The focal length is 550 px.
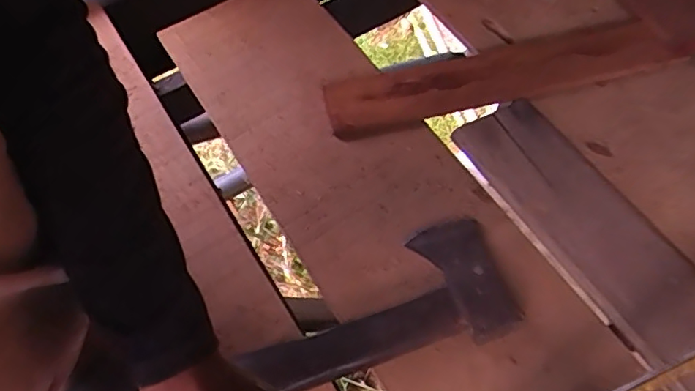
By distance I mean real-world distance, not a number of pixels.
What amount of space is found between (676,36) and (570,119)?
0.557 feet

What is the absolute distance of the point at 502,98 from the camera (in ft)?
2.000

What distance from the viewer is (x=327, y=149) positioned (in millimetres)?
577

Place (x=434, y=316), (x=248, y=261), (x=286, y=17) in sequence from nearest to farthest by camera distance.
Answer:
(x=434, y=316) < (x=248, y=261) < (x=286, y=17)

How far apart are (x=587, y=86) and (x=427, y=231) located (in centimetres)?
26.6

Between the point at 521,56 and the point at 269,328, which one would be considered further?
the point at 521,56

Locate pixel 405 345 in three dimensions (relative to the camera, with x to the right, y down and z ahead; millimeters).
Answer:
(49, 127, 465)

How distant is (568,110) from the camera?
1.971 ft

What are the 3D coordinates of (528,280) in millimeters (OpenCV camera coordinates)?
(169, 79, 516)

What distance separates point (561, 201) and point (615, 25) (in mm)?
272

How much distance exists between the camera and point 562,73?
2.071 feet

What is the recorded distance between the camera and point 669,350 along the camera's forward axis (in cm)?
47.4

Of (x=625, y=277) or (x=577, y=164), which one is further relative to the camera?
(x=577, y=164)

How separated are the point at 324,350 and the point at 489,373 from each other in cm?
14.3

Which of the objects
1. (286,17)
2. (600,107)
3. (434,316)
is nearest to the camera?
(434,316)

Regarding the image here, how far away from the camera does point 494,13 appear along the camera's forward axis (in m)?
0.656

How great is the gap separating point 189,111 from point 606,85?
482 mm

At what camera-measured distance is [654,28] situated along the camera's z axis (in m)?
0.650

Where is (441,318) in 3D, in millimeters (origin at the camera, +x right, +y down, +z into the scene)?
(80, 104, 469)

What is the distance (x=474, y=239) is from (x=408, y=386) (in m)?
0.146

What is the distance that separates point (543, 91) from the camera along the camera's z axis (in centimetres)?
61.9

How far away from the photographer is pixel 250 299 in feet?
1.644

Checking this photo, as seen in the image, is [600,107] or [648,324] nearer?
[648,324]
